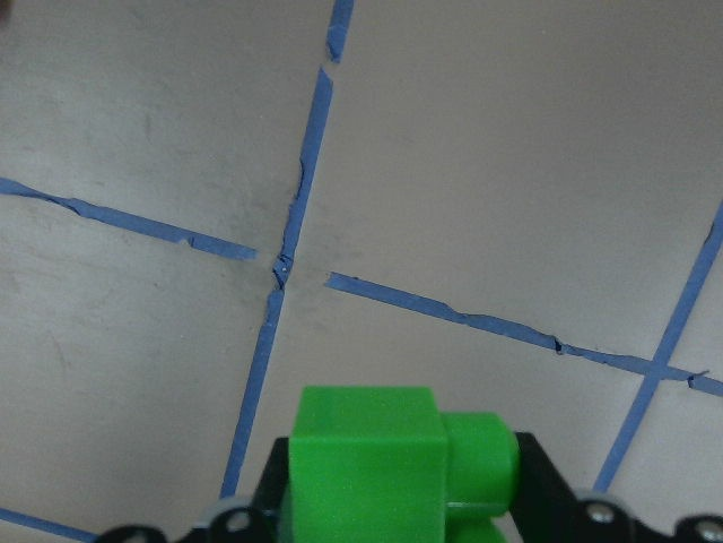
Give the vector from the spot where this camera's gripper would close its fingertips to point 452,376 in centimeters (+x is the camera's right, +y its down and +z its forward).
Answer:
(4.4, 0.8, 17.2)

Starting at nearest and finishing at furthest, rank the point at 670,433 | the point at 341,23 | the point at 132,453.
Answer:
the point at 341,23 < the point at 670,433 < the point at 132,453

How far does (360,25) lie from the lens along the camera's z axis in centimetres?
27.9

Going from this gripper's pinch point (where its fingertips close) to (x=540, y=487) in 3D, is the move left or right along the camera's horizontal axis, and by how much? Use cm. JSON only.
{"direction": "right", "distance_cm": 3.0}

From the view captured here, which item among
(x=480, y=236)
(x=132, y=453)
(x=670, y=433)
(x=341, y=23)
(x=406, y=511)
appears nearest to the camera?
(x=406, y=511)

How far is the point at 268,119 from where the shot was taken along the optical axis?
0.29 meters

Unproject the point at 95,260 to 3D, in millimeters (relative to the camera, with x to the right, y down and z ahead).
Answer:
(-165, -7, 322)

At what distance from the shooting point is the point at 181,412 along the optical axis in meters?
0.35

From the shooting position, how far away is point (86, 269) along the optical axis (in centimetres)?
32.4

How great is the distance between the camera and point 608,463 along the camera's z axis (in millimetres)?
344

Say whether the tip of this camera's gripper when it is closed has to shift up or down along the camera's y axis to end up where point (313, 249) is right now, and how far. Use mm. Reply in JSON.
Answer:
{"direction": "up", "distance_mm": 71}

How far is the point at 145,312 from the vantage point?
330 millimetres

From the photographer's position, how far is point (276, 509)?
116 mm

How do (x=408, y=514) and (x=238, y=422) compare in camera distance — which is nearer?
(x=408, y=514)

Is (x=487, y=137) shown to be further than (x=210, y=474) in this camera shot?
No

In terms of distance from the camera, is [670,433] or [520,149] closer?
[520,149]

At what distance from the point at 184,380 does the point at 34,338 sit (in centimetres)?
10.0

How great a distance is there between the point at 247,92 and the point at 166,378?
187 mm

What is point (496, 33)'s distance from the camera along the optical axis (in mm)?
277

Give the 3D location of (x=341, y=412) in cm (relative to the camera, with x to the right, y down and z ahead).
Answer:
(-0.6, 3.6, 13.5)

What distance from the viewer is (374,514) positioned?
0.410 ft

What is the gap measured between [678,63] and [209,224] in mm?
274

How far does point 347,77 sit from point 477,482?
0.738 ft

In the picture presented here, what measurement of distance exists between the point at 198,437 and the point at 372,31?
275 millimetres

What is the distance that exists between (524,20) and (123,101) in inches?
8.79

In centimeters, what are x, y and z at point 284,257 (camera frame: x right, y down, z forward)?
(-4.8, -0.9, 31.5)

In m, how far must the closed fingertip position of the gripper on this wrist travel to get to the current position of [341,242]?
0.17
